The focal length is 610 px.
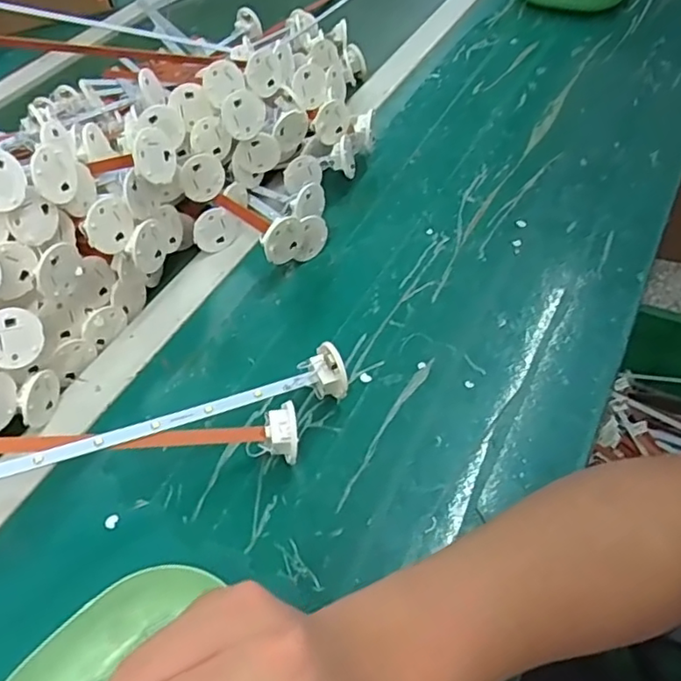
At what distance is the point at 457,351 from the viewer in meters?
0.44

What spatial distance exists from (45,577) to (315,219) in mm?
309

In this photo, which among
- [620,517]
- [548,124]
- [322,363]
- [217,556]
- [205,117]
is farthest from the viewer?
[548,124]

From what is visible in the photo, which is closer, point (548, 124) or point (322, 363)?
point (322, 363)

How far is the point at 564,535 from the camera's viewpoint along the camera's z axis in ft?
0.93

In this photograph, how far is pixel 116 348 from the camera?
0.46m

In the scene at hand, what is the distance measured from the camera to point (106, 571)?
14.07 inches

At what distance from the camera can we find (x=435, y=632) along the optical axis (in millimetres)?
258

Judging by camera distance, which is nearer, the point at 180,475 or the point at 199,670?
the point at 199,670

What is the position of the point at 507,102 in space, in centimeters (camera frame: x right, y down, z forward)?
(16.9, -24.2, 61.2)

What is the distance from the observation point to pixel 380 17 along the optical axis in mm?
772

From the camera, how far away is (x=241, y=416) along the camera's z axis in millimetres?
414

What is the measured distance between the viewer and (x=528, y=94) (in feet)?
2.03

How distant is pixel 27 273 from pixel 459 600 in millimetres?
327

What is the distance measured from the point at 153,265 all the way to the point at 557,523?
0.32 meters

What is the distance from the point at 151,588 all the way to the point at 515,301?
320 millimetres

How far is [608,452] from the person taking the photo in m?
0.88

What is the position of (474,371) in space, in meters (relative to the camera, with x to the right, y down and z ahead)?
(0.094, 0.021, 0.431)

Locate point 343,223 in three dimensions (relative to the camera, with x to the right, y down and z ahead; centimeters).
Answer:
(0.2, -10.3, 53.1)

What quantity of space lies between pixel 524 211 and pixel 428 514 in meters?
0.28

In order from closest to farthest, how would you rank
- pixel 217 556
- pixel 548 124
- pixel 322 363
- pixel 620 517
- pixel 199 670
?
pixel 199 670, pixel 620 517, pixel 217 556, pixel 322 363, pixel 548 124

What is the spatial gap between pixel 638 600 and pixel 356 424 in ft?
0.61

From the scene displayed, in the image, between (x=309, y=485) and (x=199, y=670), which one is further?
(x=309, y=485)
